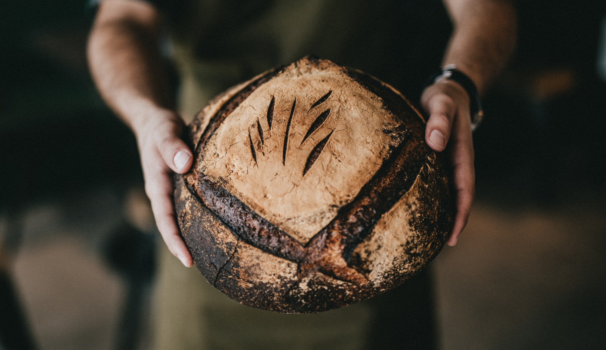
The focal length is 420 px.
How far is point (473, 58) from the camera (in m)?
0.539
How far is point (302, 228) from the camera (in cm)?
35.3
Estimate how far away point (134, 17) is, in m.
0.604
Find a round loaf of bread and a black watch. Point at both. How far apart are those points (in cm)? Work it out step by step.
Round loaf of bread: at (312, 189), depth ≈ 35.4 cm
Black watch: at (466, 87), depth ≈ 47.9 cm
Difference in the image plane ≈ 21.2 cm
Depth difference = 47.9 - 35.4 = 12.5 cm
Distance = √(difference in the image plane² + depth difference²) = √(21.2² + 12.5²) = 24.6 cm
